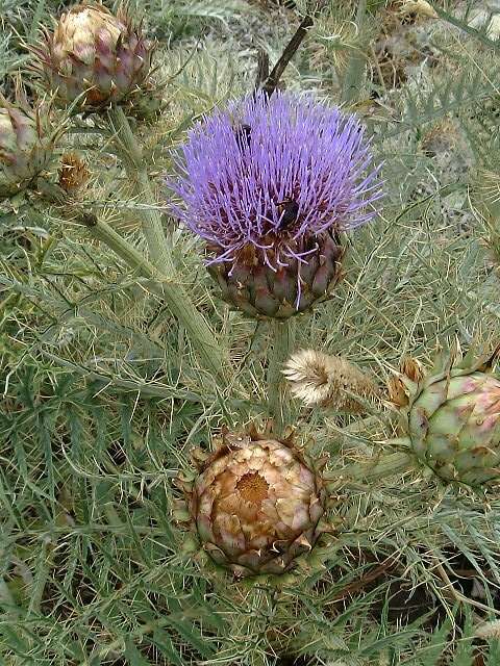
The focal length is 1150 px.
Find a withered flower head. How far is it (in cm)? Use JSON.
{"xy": [256, 504], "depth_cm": 38.0}
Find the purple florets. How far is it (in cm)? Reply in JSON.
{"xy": [274, 177], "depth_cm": 43.3}
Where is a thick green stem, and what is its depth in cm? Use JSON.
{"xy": [158, 249], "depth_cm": 46.5}
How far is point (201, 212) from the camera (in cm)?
43.6
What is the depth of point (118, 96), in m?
0.45
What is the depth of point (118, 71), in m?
0.44
